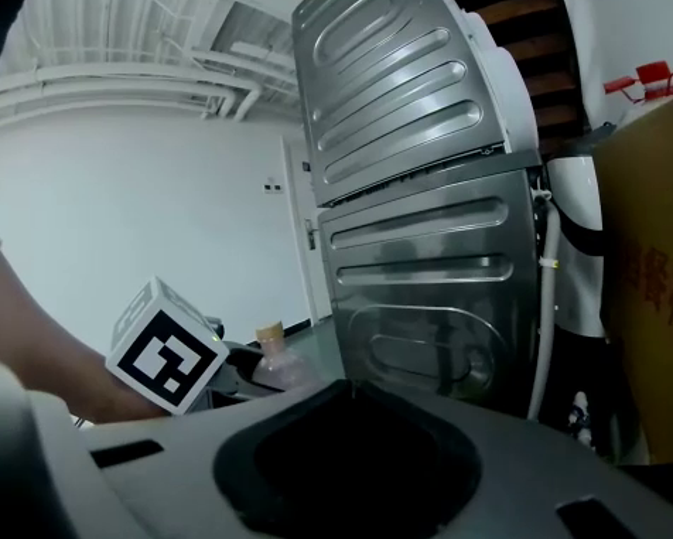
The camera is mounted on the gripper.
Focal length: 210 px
Compute the depth of point column 181, row 139 in camera coordinates. Use centimetres. Leave out the unit. Answer: 153.9
From the camera, how far is point column 398, row 174 in centimetres? Leave out the unit. Answer: 39.9
Please identify which of point column 176, row 319 and point column 403, row 116 is nearest the camera. Answer: point column 176, row 319
